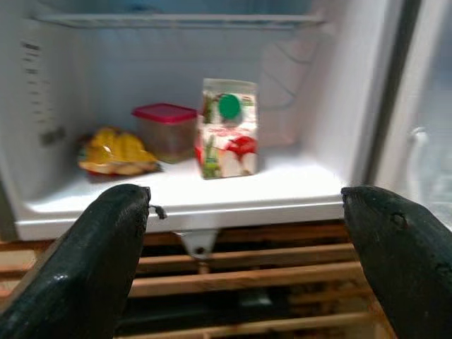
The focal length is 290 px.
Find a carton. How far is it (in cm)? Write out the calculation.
Location: (227, 128)
Opposite edges: (226, 79), (226, 177)
Apparent size = 177 - 79 = 98 px
Physical size ≈ 11.9 cm
Depth = focal length * physical size / apparent size = 290 * 11.9 / 98 = 35.2 cm
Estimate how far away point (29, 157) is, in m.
0.296
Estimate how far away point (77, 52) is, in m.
0.393
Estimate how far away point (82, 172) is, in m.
0.358
